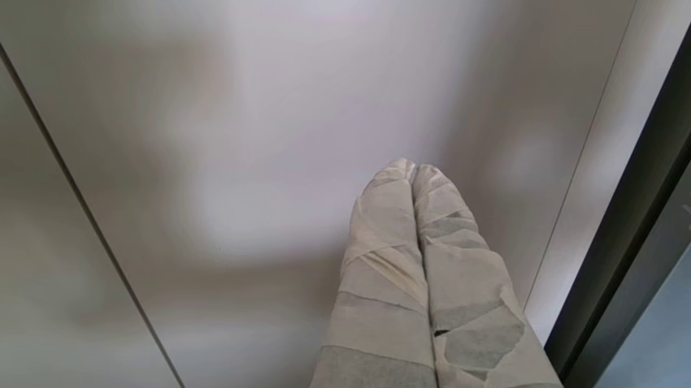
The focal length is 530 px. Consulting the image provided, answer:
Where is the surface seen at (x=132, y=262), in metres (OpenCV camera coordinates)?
(-0.174, 0.057, 0.439)

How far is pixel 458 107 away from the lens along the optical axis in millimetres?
427

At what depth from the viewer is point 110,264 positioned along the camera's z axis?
432 millimetres

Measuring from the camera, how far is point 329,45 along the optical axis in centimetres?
35.9

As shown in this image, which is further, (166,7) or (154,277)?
(154,277)

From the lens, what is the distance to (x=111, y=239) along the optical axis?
1.364 feet

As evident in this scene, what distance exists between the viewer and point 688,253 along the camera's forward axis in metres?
0.537

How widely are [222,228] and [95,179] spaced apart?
0.345 ft

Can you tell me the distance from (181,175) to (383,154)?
0.520ft

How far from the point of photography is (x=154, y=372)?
55.3cm

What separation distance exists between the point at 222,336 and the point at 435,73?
1.108 feet

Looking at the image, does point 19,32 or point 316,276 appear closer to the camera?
point 19,32

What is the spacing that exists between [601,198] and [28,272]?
555mm

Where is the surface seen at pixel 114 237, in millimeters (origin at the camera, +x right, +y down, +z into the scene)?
(-179, 34, 415)

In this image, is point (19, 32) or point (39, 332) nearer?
point (19, 32)

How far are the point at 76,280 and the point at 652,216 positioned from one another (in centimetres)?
58.3

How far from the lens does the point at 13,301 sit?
0.429 metres

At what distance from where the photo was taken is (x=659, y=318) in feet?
2.096

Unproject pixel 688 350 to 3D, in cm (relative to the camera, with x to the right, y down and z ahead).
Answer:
(50.9, 23.2, 75.5)

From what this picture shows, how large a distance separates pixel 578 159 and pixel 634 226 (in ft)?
0.499

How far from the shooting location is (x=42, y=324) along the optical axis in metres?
0.456
